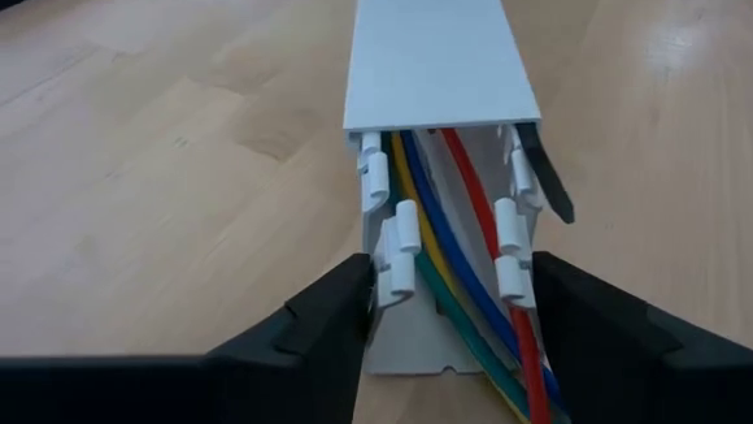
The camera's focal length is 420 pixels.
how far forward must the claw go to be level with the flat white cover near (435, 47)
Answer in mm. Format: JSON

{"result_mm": 28}

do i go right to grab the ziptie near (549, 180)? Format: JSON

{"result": true}

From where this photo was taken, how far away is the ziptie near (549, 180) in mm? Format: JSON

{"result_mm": 95}

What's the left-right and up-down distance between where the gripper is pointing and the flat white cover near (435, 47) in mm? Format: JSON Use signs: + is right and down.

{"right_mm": -6, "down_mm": -55}

